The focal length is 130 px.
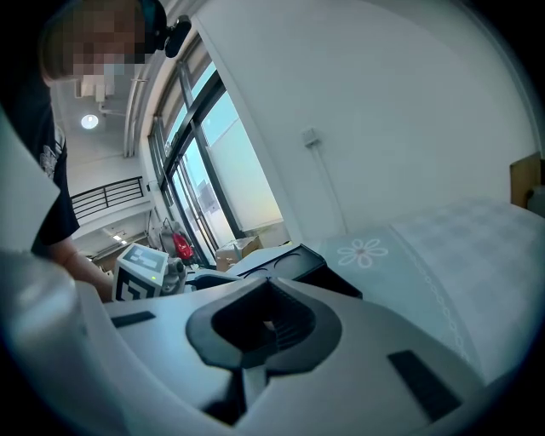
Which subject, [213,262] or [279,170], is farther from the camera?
[213,262]

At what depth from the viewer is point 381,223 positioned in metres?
0.578

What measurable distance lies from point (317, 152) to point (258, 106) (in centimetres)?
52.7

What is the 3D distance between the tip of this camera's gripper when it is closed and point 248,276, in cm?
28.5

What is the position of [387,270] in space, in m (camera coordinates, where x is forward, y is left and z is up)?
(0.223, -0.261, -0.123)

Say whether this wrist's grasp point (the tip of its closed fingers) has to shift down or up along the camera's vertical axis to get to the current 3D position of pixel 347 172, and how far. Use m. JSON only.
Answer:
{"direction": "up", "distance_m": 0.285}

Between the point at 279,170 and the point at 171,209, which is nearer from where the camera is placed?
the point at 279,170

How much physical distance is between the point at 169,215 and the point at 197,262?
1591mm

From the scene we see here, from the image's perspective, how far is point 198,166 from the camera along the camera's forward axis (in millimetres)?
1731

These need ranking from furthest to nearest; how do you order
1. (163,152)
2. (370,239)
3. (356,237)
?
(163,152) → (356,237) → (370,239)

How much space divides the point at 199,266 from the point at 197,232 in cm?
84.0

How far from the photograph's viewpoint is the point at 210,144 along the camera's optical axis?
1512mm

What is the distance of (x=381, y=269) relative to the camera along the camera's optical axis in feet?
0.772

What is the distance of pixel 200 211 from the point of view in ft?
6.733

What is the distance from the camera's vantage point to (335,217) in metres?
0.713

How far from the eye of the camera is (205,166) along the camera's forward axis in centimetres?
155.6

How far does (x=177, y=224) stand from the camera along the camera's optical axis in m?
2.441

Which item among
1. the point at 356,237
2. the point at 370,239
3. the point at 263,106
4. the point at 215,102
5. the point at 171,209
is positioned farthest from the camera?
the point at 171,209

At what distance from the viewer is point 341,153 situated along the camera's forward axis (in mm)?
586

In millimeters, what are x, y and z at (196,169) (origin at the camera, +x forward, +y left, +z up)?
(1789, 1200, 747)

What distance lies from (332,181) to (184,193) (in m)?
2.433

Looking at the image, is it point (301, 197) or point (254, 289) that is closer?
point (254, 289)

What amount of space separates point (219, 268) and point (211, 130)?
173.3cm

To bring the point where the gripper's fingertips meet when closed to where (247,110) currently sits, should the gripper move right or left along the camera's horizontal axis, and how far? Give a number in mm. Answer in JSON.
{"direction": "left", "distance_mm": 168}

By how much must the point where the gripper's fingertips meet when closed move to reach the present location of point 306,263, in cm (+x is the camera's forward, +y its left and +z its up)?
(19.4, -9.2, -6.3)

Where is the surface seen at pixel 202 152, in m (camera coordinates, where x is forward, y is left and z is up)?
(1.518, 0.953, 0.864)

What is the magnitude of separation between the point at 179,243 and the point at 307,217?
8.391ft
